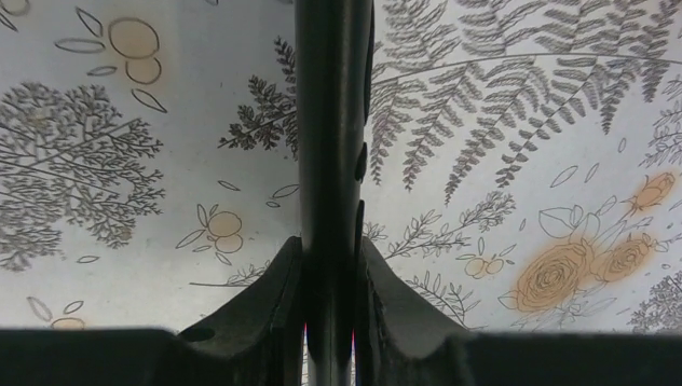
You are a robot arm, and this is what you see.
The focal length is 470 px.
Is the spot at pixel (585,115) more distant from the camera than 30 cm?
no
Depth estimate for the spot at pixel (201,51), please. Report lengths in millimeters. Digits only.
116
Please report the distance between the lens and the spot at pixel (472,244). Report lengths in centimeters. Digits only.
18.6
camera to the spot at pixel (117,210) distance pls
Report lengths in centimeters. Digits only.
13.1
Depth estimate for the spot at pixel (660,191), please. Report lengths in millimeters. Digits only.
207
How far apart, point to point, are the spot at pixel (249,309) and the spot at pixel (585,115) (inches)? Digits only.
5.6
